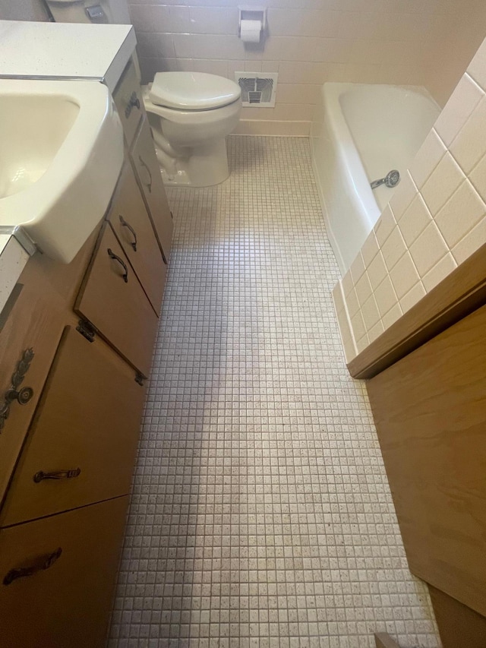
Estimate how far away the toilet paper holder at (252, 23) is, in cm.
160.5
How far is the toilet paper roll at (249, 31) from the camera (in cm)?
161.0
